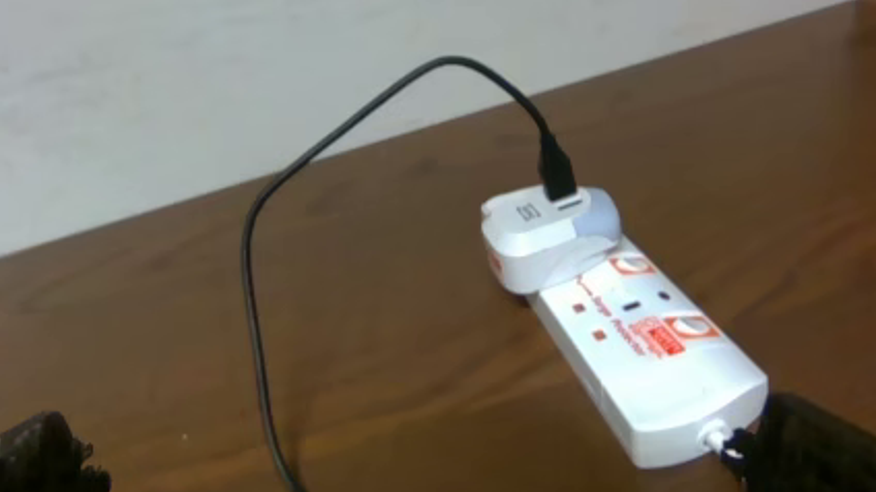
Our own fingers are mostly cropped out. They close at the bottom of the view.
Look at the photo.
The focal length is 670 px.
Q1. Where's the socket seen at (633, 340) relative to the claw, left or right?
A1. Right

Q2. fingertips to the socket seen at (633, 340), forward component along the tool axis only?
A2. Roughly 182 millimeters

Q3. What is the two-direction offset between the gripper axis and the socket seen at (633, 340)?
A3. Right 105 millimeters, down 103 millimeters

